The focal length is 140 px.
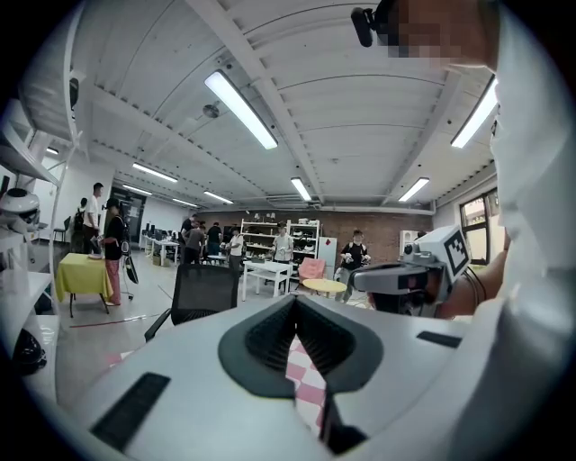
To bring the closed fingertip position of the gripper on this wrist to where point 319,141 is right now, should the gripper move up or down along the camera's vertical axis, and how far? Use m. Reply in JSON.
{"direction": "up", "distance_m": 1.533}

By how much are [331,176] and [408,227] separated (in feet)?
10.55

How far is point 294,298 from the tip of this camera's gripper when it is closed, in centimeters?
0.7

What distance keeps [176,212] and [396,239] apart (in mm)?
8391

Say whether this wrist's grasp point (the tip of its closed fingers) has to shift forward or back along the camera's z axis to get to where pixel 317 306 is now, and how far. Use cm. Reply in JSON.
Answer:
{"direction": "back", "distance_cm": 2.0}

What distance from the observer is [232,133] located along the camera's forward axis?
6.342 feet

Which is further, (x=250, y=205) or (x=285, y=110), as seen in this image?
(x=250, y=205)

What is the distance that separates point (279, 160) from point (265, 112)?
1226 millimetres

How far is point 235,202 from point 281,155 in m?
3.11

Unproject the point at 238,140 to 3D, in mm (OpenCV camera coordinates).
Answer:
(-914, -1627, 2105)

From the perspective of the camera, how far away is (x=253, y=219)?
4.92m

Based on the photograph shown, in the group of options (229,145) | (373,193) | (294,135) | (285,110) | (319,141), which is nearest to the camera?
(285,110)

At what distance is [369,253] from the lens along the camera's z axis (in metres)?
4.04

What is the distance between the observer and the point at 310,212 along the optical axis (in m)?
4.80

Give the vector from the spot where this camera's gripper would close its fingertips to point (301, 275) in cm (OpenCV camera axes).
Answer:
(28.8, 115.1, 335.4)

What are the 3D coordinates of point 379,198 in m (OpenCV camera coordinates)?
(2.846, -1.010, 3.821)

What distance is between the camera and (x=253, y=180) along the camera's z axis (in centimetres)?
380.0

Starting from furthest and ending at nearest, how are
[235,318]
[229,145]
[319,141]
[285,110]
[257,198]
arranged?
1. [257,198]
2. [229,145]
3. [319,141]
4. [285,110]
5. [235,318]

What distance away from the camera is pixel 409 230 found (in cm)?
367.0

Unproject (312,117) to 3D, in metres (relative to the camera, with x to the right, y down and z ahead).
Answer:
(0.314, -1.547, 1.538)

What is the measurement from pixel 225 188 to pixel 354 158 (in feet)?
13.41

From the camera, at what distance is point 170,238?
14.617ft

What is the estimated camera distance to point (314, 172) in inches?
117.11

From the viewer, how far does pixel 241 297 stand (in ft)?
8.54

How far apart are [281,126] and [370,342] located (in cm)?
203.3

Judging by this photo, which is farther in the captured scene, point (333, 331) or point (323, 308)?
point (323, 308)

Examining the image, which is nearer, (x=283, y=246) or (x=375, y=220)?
(x=283, y=246)
